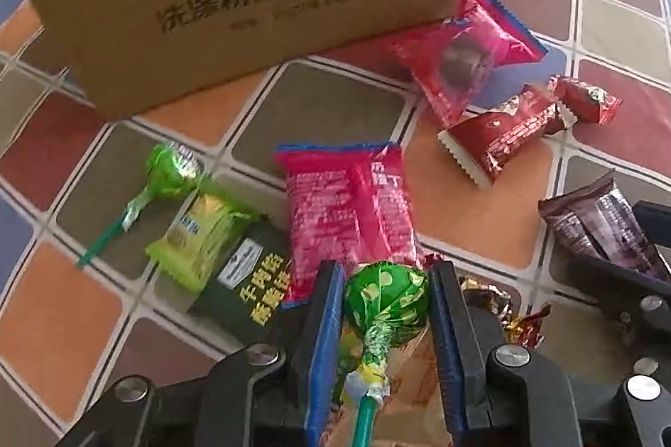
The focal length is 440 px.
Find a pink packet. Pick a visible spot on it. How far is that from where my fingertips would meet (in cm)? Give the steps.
Where the fingertips would meet: pixel (383, 276), depth: about 13.1 cm
Pink packet: pixel (348, 201), depth: about 15.9 cm
Forward = object depth - fingertip depth = 15.9 - 13.1 = 2.8 cm
Right of the fingertips: about -1.3 cm
Down from the fingertips: about -2.1 cm
Distance = sqrt(forward^2 + right^2 + down^2) = sqrt(2.8^2 + (-1.3)^2 + (-2.1)^2) = 3.7 cm
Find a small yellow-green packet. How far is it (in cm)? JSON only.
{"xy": [195, 245], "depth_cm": 15.7}
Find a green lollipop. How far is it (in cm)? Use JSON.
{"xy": [384, 296], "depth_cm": 10.7}
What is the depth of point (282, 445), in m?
0.063
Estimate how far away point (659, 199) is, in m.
0.185
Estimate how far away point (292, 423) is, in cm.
6.3
